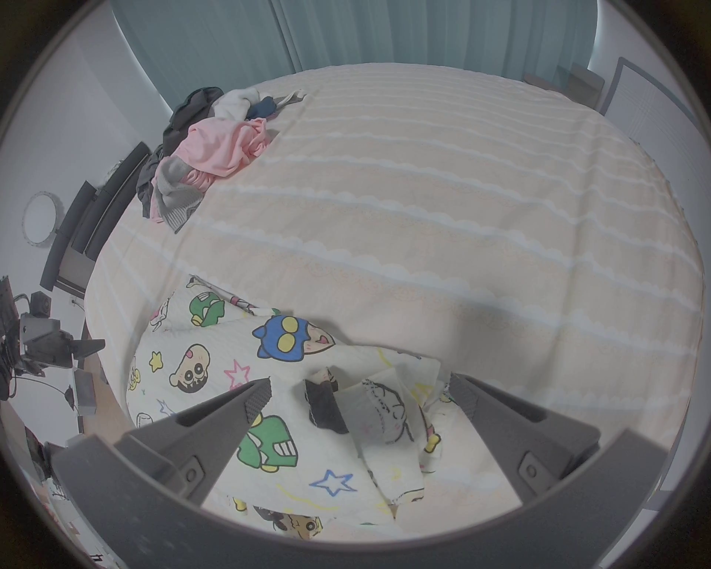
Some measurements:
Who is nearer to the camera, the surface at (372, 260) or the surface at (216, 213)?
surface at (372, 260)
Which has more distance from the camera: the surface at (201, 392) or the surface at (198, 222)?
surface at (198, 222)
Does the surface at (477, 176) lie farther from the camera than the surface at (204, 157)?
no
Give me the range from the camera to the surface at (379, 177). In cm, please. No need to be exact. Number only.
23
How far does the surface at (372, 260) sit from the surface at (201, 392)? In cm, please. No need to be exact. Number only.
19
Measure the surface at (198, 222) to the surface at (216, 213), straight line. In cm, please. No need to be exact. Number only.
4
